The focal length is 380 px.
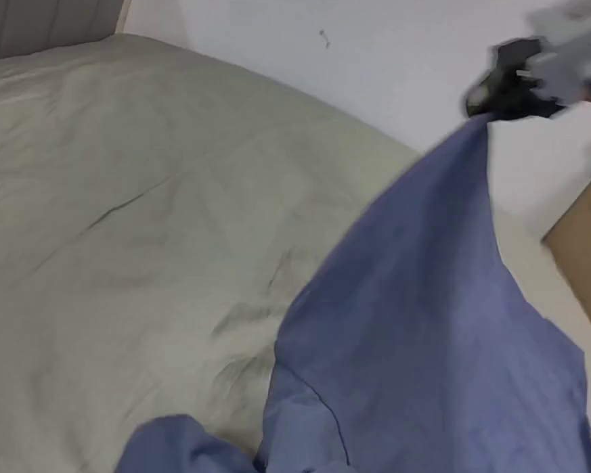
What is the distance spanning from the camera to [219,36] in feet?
3.410

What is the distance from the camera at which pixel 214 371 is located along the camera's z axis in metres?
0.239

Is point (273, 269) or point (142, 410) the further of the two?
point (273, 269)

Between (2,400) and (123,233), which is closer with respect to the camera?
(2,400)

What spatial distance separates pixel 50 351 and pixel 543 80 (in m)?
0.434

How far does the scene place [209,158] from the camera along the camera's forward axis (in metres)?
0.487

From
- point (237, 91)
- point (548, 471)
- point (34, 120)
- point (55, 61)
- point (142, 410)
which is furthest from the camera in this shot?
point (237, 91)

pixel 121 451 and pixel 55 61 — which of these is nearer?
pixel 121 451

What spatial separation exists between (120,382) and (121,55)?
0.821m

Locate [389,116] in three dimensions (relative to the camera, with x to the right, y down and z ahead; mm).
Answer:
(264, -361, 1091)

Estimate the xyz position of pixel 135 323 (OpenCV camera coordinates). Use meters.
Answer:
(-0.110, 0.054, 0.244)

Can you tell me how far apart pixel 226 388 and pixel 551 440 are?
1.182 feet

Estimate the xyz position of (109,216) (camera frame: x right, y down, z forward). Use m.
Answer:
(-0.164, -0.026, 0.322)

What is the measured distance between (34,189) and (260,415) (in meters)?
0.292

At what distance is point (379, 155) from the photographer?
84.5 centimetres

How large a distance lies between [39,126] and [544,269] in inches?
41.50

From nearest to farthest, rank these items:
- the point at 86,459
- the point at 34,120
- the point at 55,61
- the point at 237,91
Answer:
the point at 86,459, the point at 34,120, the point at 55,61, the point at 237,91

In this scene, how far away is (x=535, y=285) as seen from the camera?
2.279 ft

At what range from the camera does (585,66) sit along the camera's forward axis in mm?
251

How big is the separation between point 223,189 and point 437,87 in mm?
848

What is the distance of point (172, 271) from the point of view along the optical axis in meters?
0.299

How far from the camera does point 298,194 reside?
49.9cm

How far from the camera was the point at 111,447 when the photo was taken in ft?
0.555
